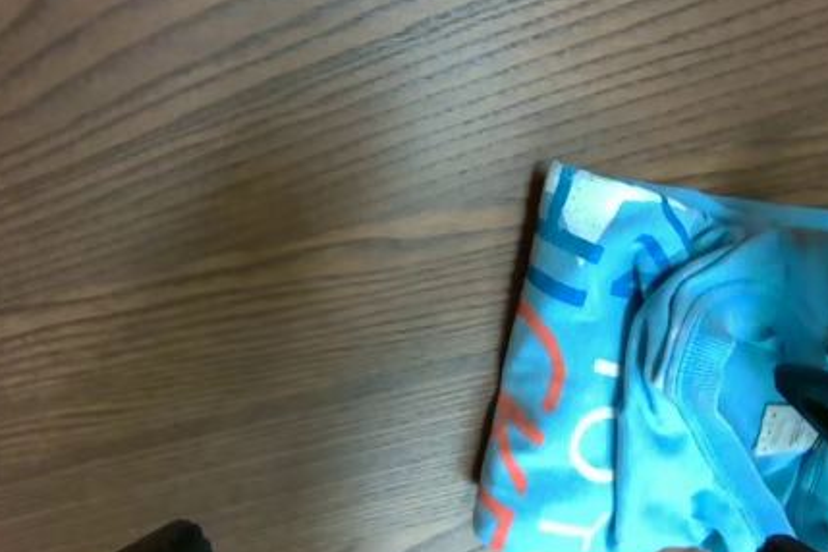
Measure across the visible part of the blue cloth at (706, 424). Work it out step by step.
True span ≈ 18.0 cm
Opposite edges: (687, 547), (742, 200)
Span in pixels = √((742 - 687)² + (547 - 200)²) = 351 px
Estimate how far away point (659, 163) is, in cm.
30.1
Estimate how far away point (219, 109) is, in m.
0.263
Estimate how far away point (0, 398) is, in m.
0.284
